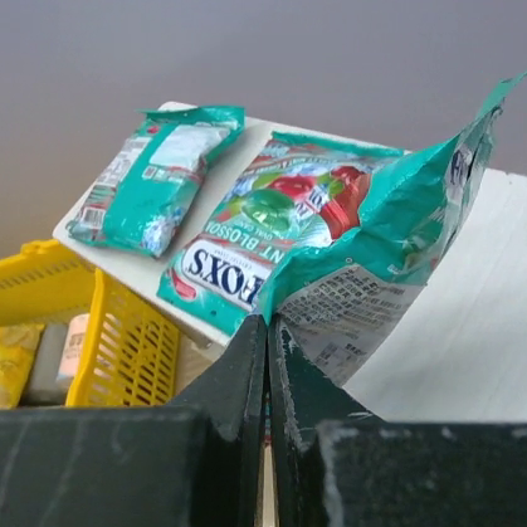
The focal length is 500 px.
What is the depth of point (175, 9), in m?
0.501
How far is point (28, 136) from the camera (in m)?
0.635
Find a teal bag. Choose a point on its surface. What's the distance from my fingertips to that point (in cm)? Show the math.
Where the fingertips would meet: at (267, 321), depth ≈ 14.9 cm
Teal bag: at (137, 204), depth ≈ 42.3 cm
Ahead = object depth − fingertip depth = 42.3 − 14.9 = 27.4 cm
Right of the fingertips ≈ -11.3 cm
Down from the fingertips ≈ -6.7 cm
Total distance = √(ahead² + right² + down²) = √(27.4² + (-11.3)² + (-6.7)²) = 30.4 cm
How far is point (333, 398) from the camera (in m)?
0.084
